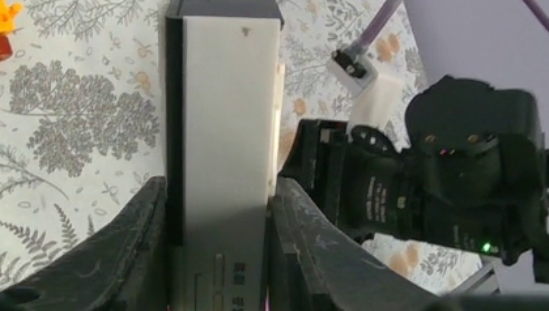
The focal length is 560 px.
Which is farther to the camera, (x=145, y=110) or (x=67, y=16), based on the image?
(x=145, y=110)

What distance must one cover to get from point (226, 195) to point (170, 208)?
1.2cm

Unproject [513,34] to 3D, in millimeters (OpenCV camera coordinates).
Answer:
(345, -177, 830)

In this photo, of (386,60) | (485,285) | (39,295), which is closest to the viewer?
(39,295)

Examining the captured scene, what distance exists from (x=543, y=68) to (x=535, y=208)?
560mm

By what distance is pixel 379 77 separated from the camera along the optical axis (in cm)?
41.2

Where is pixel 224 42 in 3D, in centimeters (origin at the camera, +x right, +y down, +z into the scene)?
(-1.0, -2.1, 10.4)

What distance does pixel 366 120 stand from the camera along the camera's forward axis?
433 millimetres

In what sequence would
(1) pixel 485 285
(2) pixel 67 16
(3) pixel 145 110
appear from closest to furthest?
(2) pixel 67 16
(3) pixel 145 110
(1) pixel 485 285

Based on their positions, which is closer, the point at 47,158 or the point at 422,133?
the point at 422,133

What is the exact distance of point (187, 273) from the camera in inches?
4.92

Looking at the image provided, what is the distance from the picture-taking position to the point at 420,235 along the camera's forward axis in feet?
1.26

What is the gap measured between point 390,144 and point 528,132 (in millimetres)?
141

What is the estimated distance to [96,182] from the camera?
0.43 meters

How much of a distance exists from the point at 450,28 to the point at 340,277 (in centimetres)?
87.1

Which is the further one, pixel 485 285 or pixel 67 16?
pixel 485 285

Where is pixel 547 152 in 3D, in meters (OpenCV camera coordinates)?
(0.172, -0.003, 0.368)

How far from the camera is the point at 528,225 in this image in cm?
33.4

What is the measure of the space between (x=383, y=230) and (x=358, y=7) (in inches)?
18.58

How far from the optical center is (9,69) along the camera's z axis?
391 millimetres

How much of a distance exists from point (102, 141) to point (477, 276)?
640mm

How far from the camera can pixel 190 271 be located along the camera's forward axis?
0.409ft

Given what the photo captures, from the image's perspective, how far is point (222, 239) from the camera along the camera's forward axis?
122 millimetres
